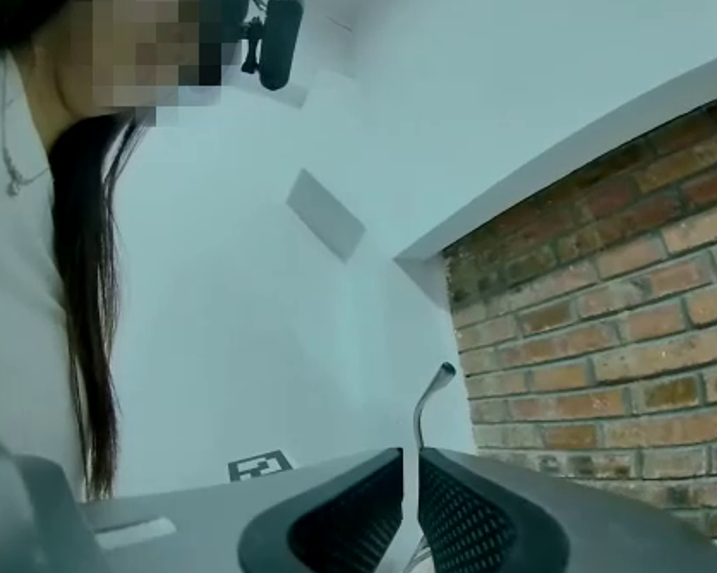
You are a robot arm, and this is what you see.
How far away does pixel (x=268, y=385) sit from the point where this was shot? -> approx. 21.7 in
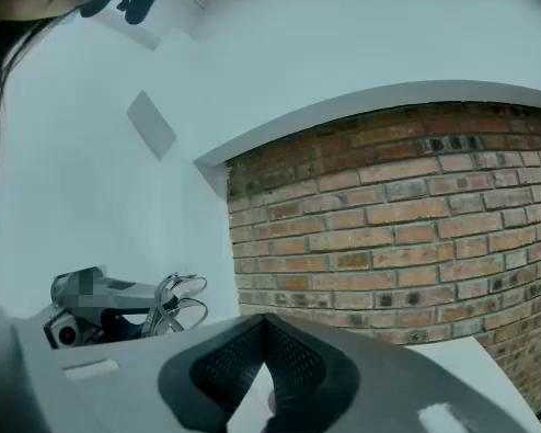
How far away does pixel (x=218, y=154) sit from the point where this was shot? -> approx. 21.8 in
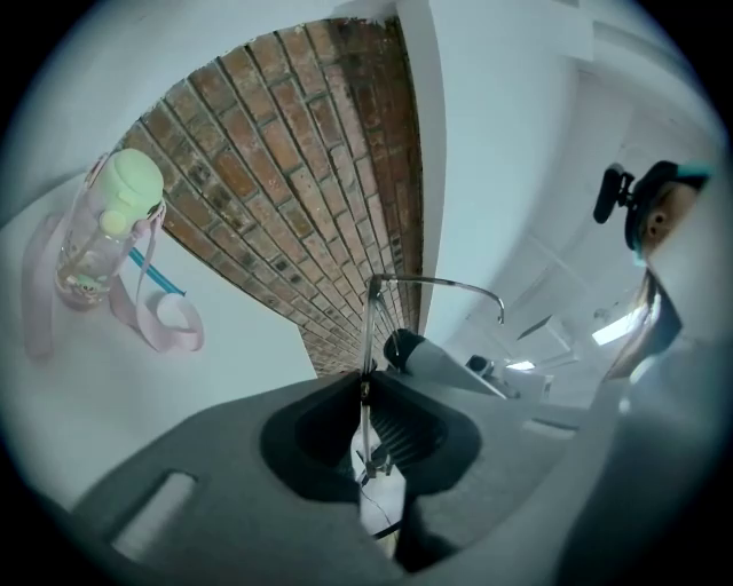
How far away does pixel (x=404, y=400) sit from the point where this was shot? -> approx. 2.9 in
